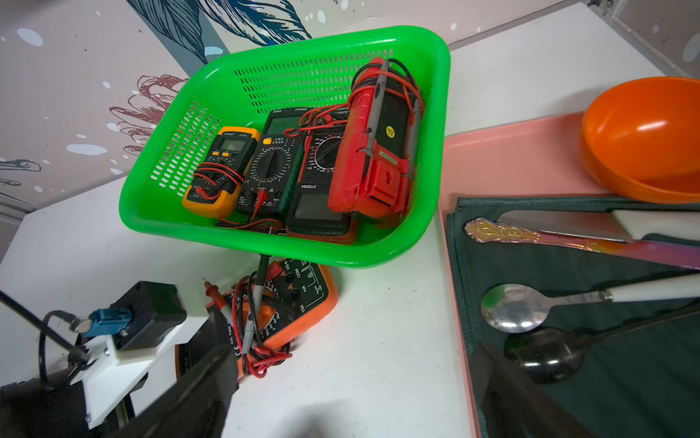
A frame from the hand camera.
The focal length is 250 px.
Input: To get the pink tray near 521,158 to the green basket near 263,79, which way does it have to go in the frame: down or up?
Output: Up.
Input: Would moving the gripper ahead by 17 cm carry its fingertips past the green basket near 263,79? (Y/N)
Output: N.
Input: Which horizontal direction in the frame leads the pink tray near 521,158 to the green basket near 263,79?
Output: Left.
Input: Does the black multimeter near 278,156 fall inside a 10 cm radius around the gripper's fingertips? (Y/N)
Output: N.
